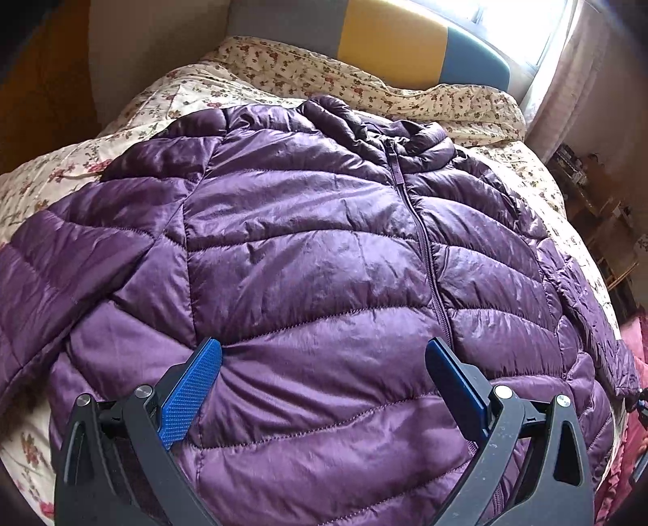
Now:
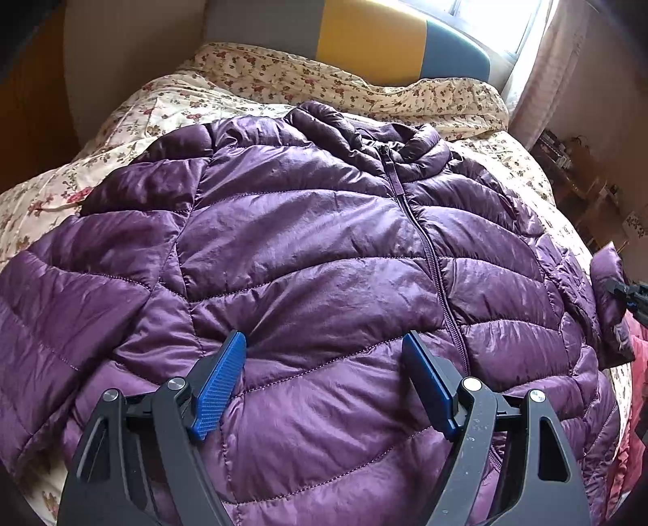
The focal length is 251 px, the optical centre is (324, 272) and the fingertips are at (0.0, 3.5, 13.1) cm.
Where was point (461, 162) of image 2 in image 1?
[465, 160]
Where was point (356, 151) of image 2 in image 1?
[360, 141]
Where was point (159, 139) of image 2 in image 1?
[179, 119]
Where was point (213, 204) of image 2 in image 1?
[221, 175]
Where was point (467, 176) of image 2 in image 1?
[470, 173]
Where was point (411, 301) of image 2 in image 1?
[399, 274]
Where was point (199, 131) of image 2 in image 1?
[216, 114]
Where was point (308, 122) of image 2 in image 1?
[317, 113]
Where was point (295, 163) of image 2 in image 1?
[300, 146]
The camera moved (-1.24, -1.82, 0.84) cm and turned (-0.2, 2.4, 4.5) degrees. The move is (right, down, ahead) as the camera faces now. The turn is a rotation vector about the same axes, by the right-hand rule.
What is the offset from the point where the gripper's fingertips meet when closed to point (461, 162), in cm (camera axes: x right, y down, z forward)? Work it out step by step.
Match in image 1: (465, 160)
Lens distortion: large, but it mostly cancels out here
Corrected for the turn = (465, 160) rotated by (0.2, -2.4, -4.5) degrees = (443, 151)
Disparity in x = 443 - 461 = -18 px
Pixels from centre = 443 - 324 = 119 px
Depth = (focal length * move right - pixels from centre * move ahead) / disparity = (251 * (-1.24) - 119 * 0.84) / (-18) = (-311.24 - 99.96) / (-18) = -411.2 / (-18) = 22.8 cm
Right of the camera: about 15.2 cm
Down from the camera: about -12.1 cm
From the fingertips = (right, down, depth) - fingertips = (15.2, -12.1, 22.8) - (0.0, 3.5, 13.1) = (15.2, -15.6, 9.7) cm
Would the fingertips close on that exact spot? no
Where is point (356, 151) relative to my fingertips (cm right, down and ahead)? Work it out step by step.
Match in image 1: (360, 141)
Lens distortion: large, but it mostly cancels out here
Corrected for the turn = (360, 141) rotated by (0.2, -2.4, -4.5) degrees = (339, 138)
Disparity in x = 339 - 356 = -17 px
Pixels from centre = 339 - 324 = 15 px
Depth = (focal length * move right - pixels from centre * move ahead) / disparity = (251 * (-1.24) - 15 * 0.84) / (-17) = (-311.24 - 12.6) / (-17) = -323.84 / (-17) = 19.0 cm
Right of the camera: about 2.7 cm
Down from the camera: about -10.0 cm
From the fingertips = (right, down, depth) - fingertips = (2.7, -10.0, 19.0) - (0.0, 3.5, 13.1) = (2.7, -13.5, 5.9) cm
Would the fingertips close on that exact spot? no
